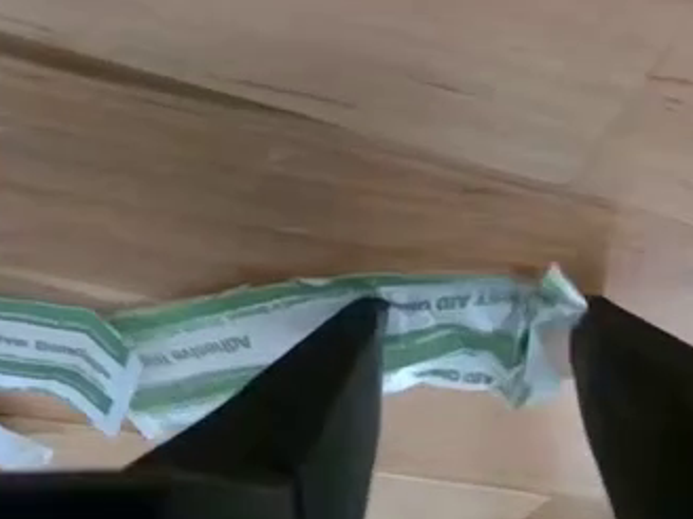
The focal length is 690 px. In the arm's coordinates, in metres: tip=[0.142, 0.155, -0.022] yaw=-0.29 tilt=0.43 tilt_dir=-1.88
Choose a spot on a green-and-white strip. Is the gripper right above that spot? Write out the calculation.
Green-and-white strip: at (438, 309)
Going straight down, the gripper lands at: (489, 318)
Offset right in the picture ≈ -0.009 m
Offset up in the picture ≈ 0.008 m
Picture right, in the arm's axes = (cos(yaw), sin(yaw)) = (cos(-0.29), sin(-0.29)) = (0.958, -0.286)
Picture up, in the arm's axes = (-sin(yaw), cos(yaw)) = (0.286, 0.958)
Move = offset right * picture right + offset up * picture up = -0.009 * (0.958, -0.286) + 0.008 * (0.286, 0.958) = (-0.006, 0.010) m
Target = tip + move = (0.142, 0.155) + (-0.006, 0.010) = (0.136, 0.165) m
Distance to move = sqrt((-0.006)^2 + 0.010^2) = 0.012 m
Lined up (within 0.02 m)? 0.012 < 0.02, so yes
